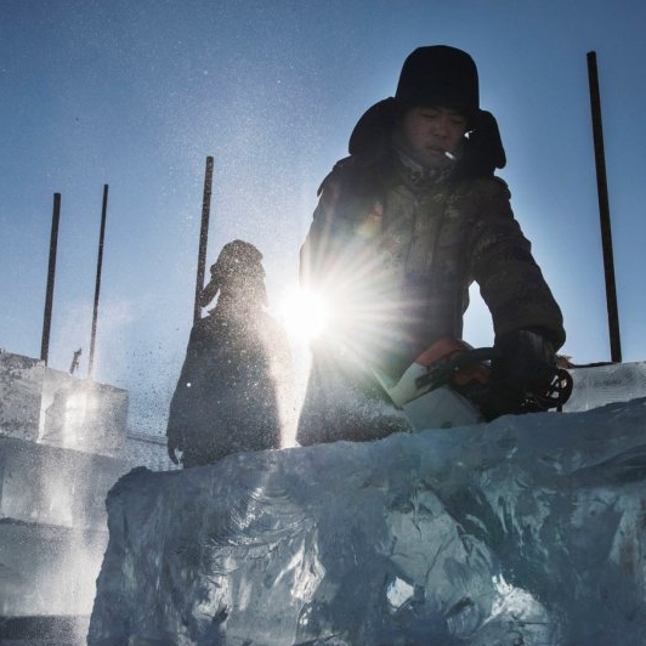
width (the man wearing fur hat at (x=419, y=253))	0.61 meters
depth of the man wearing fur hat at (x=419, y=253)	2.01 meters
